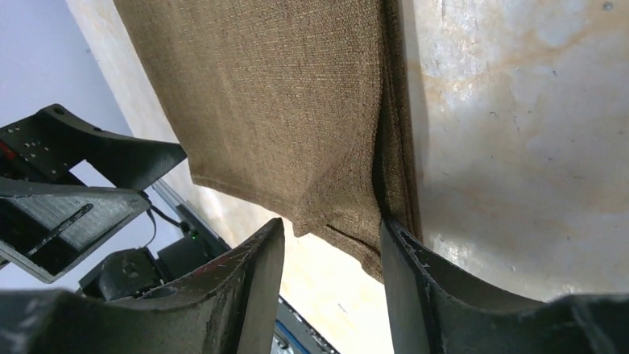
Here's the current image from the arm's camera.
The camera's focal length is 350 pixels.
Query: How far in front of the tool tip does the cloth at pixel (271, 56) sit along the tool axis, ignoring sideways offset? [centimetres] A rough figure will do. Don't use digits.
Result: Six centimetres.
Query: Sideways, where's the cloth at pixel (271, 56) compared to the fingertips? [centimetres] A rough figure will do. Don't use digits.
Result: Left by three centimetres.
